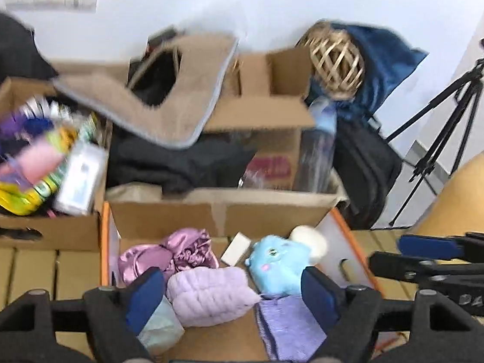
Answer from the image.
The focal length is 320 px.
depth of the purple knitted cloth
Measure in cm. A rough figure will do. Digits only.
34
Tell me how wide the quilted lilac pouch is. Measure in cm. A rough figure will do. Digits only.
6
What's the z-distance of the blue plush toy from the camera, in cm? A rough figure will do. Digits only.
40
